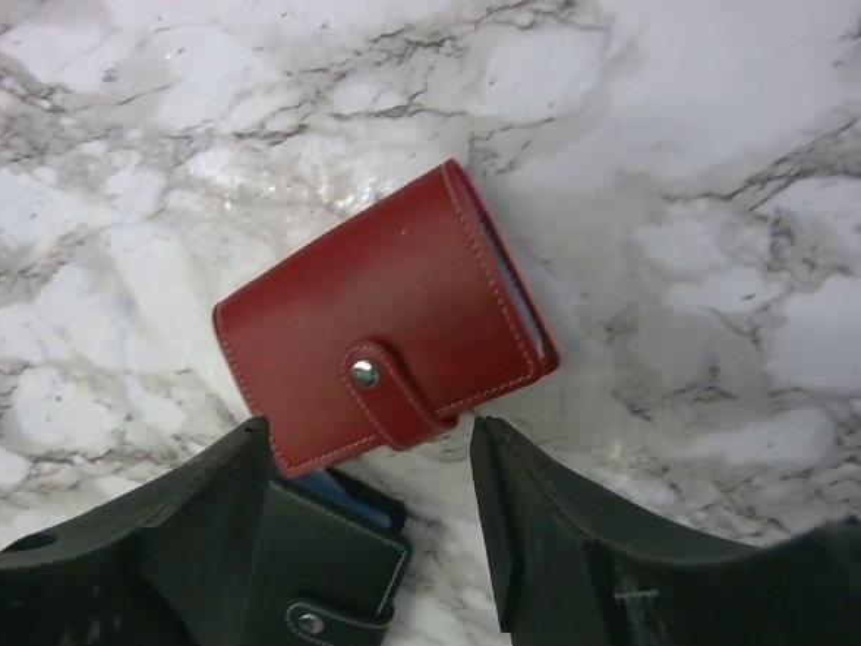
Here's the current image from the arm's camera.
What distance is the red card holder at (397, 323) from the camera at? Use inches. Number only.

7.3

